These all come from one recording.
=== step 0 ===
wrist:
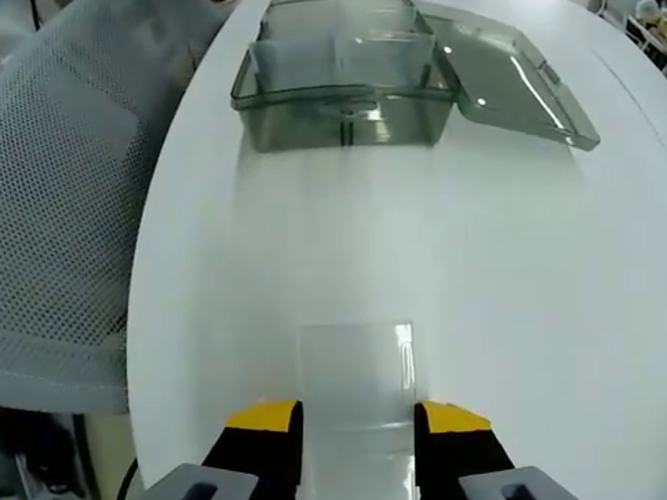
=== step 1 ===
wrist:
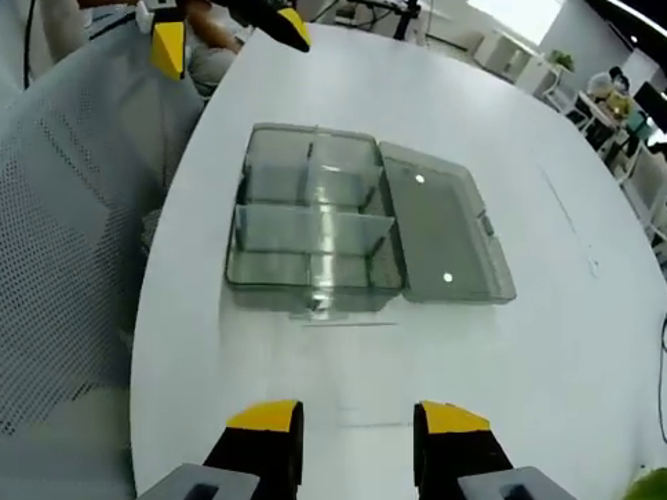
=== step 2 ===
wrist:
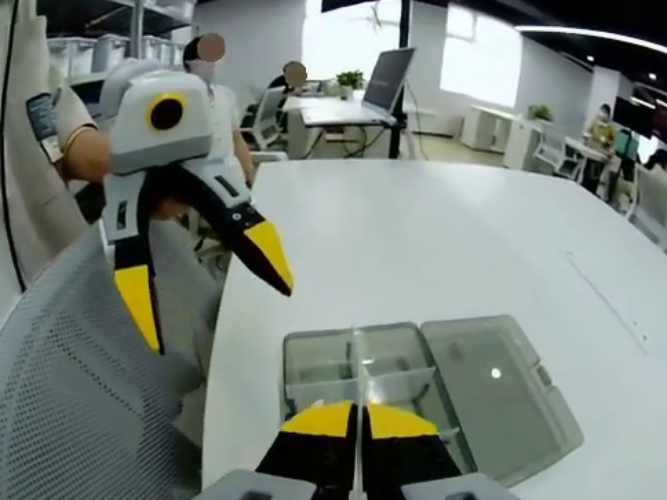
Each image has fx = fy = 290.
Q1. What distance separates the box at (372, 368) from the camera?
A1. 25.0 centimetres.

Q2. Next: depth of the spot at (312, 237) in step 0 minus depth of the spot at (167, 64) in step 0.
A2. -7.9 centimetres.

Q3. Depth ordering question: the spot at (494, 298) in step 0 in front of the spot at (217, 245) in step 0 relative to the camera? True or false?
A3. True.

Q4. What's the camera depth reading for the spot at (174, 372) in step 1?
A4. 16.5 centimetres.

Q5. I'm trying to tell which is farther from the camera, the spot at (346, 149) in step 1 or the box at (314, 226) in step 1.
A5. The spot at (346, 149) in step 1.

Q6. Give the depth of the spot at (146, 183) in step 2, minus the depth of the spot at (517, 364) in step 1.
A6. -6.7 centimetres.

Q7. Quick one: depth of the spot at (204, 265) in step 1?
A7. 21.2 centimetres.

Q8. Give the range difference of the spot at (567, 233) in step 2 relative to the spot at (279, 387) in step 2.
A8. 25.0 centimetres.

